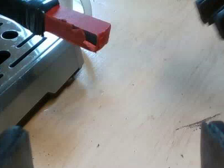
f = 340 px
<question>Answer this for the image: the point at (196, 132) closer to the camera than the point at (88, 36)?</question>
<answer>No</answer>
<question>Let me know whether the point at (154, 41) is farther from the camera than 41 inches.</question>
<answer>No</answer>
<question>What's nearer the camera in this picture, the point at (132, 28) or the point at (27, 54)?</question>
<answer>The point at (27, 54) is closer.</answer>
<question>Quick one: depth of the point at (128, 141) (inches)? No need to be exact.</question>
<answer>The depth is 14 inches.</answer>
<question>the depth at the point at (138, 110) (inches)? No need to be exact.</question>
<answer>16 inches from the camera.</answer>
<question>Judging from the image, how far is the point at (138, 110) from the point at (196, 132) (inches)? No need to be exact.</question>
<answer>3 inches or so.</answer>
